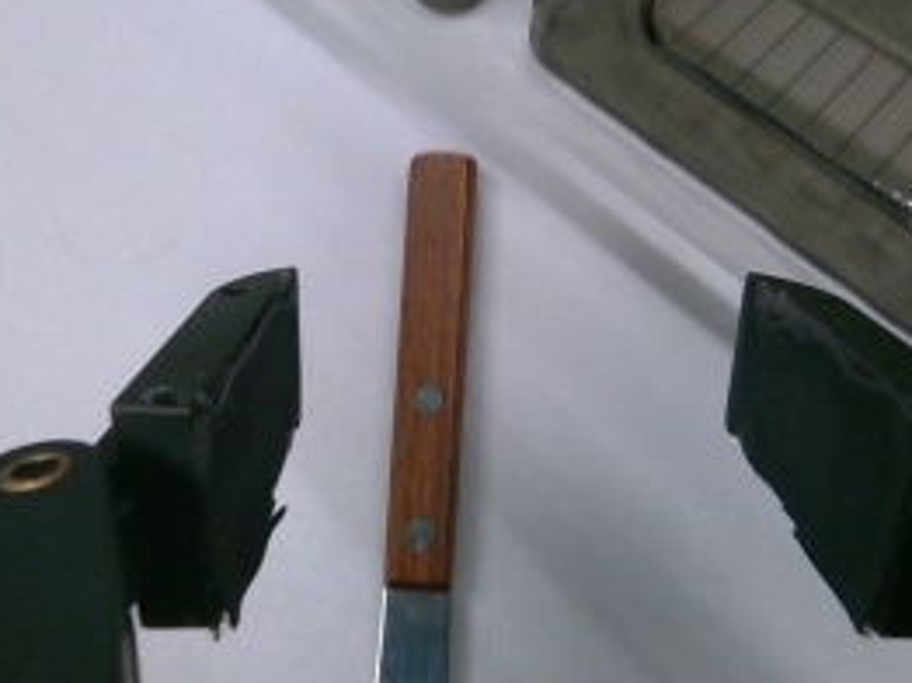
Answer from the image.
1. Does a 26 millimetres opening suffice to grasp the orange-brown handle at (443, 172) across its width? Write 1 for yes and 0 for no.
1
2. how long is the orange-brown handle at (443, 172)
approx. 97 millimetres
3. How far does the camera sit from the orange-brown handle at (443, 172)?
approx. 181 millimetres
